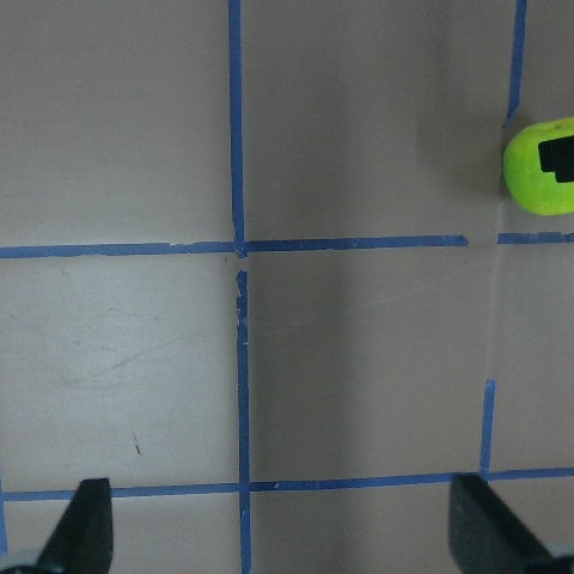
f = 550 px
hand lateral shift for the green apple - 22.6 cm right
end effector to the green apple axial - 29.9 cm
